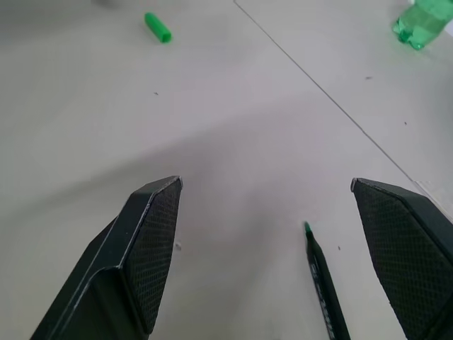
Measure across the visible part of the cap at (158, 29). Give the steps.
Actual span ≈ 3.3 cm
Edge pixels: (145, 13), (169, 42)
Apparent span = √((169 − 145)² + (42 − 13)²) = 38 px
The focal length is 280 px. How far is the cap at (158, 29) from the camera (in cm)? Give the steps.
Distance = focal length × actual span ÷ apparent span = 280 × 3.3 ÷ 38 = 24.3 cm
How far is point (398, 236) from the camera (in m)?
0.072
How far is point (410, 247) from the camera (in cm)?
6.7
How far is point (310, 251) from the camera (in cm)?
17.4
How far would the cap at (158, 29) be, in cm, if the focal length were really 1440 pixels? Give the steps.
Distance = focal length × actual span ÷ apparent span = 1440 × 3.3 ÷ 38 = 125.1 cm
